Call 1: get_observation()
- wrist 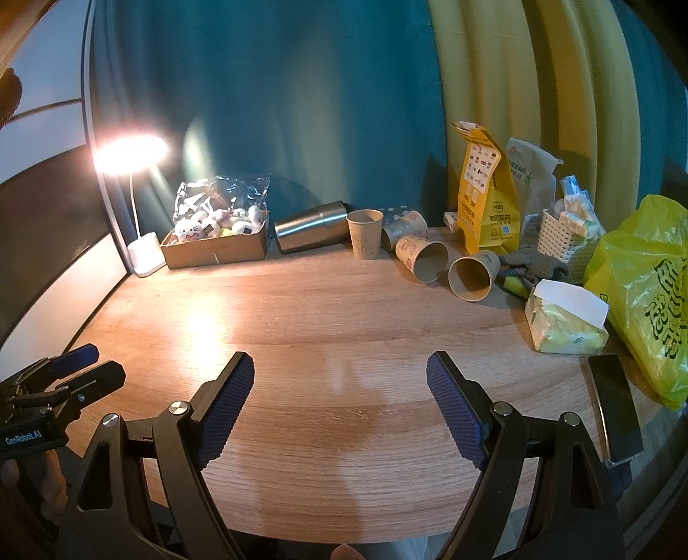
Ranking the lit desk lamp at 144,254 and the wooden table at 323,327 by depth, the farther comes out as the lit desk lamp.
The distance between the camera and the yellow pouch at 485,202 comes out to 39.1 centimeters.
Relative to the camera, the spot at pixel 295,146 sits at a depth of 53.2 centimeters.
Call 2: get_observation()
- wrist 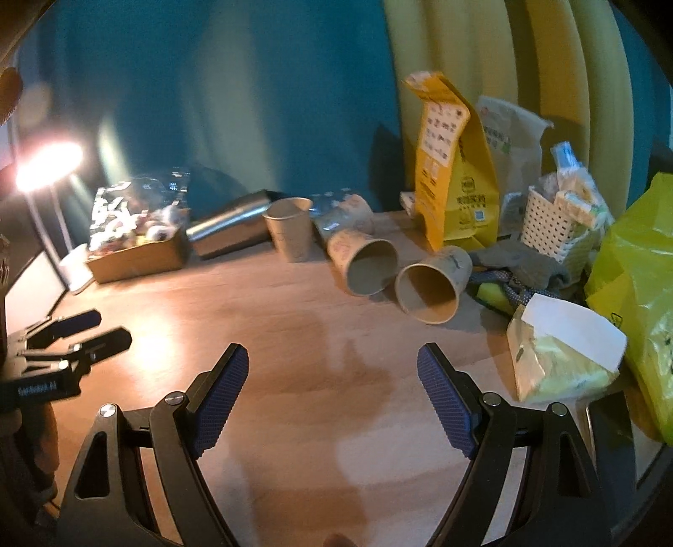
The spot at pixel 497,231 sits 34.2 centimeters from the camera.
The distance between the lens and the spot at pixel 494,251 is 27.3 centimeters.
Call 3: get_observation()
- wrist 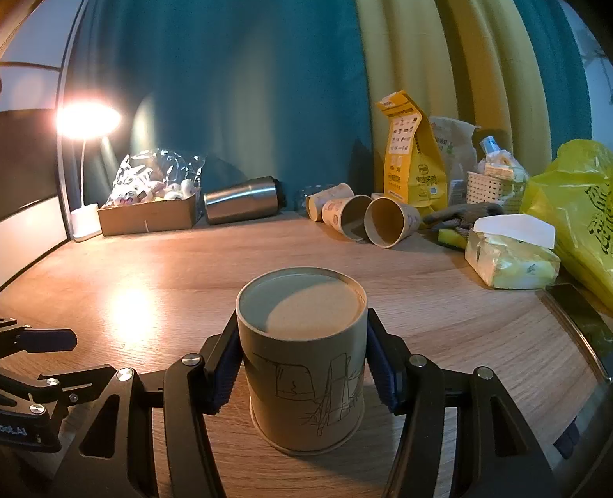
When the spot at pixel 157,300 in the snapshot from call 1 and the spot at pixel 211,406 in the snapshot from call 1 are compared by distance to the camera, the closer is the spot at pixel 211,406 in the snapshot from call 1.
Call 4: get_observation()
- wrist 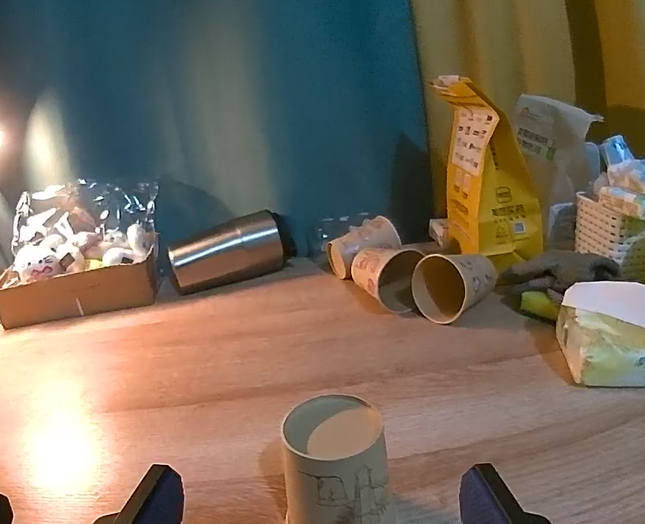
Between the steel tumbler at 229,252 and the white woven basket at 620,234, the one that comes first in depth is the white woven basket.
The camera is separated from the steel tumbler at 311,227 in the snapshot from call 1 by 53.5 centimeters.
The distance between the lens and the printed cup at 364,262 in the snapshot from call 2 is 32.8 centimeters.
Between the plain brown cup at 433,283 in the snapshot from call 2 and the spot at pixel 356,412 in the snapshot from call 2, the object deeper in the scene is the plain brown cup at 433,283 in the snapshot from call 2.
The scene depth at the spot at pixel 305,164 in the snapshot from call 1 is 56.2 centimeters.
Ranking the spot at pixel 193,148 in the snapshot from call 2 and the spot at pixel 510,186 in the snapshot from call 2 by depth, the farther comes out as the spot at pixel 193,148 in the snapshot from call 2.
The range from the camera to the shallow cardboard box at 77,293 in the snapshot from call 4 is 56.5 centimeters.
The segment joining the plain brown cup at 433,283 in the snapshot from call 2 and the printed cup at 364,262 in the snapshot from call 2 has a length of 9.0 centimeters.
